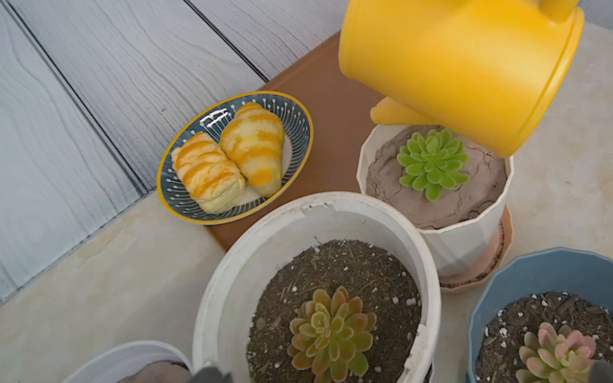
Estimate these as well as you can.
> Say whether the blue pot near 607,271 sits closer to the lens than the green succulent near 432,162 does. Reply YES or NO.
YES
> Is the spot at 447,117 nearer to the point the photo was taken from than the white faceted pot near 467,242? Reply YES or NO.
YES
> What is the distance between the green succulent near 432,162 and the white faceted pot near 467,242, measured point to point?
About 68 millimetres
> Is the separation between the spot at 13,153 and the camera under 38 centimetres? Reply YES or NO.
NO
